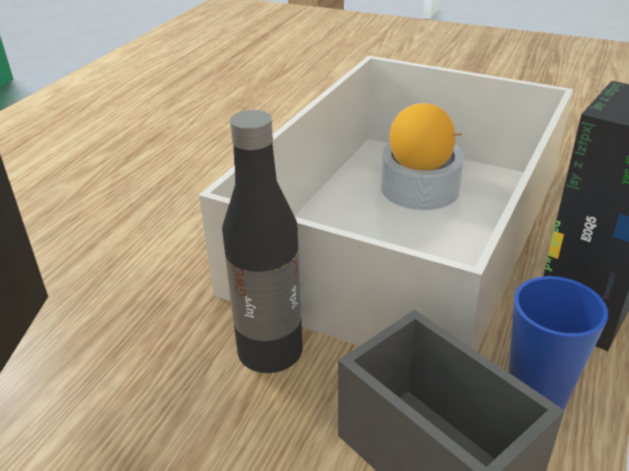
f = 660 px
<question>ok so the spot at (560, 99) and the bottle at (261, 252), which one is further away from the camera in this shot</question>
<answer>the spot at (560, 99)</answer>
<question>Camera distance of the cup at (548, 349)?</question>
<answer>47.8 cm</answer>
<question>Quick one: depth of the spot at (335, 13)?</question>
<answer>140.2 cm</answer>
